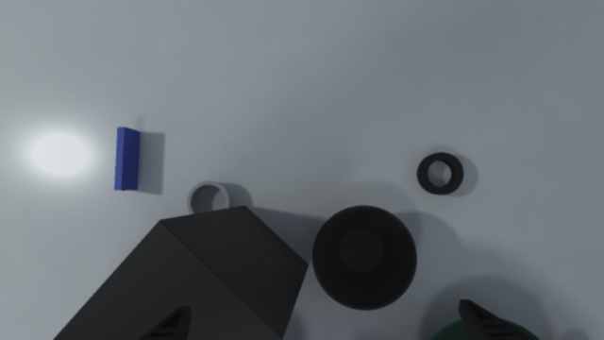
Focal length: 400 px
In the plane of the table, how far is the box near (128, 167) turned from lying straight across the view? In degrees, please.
88
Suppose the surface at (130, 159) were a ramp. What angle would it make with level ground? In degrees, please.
90
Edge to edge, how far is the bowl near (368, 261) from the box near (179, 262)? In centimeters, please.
1.0
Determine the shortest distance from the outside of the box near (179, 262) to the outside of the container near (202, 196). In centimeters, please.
0.7
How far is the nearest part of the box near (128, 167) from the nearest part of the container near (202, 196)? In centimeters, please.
7.6
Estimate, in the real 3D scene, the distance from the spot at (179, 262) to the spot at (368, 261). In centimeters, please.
28.9
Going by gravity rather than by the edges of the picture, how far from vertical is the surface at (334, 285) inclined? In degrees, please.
24
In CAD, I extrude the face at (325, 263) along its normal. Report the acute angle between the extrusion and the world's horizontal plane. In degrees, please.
26
